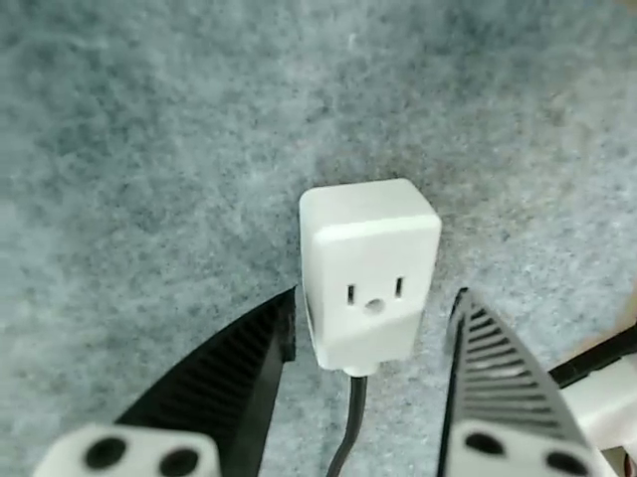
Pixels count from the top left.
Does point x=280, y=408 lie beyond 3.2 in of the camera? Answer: yes
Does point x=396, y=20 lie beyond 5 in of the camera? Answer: no
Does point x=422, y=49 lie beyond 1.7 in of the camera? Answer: yes
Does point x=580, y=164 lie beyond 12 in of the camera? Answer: no
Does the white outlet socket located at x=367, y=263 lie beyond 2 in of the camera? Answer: yes
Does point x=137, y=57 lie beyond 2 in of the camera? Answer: yes
